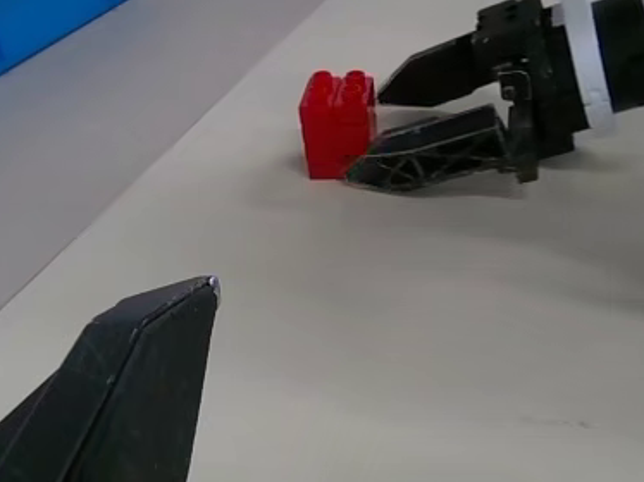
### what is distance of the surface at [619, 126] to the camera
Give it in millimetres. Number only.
327

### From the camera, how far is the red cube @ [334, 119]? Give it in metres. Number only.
0.305

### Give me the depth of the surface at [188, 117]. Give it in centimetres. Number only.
39.9

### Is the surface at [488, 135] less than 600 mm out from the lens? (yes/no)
yes

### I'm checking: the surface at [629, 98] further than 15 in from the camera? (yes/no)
no

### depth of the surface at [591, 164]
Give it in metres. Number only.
0.304

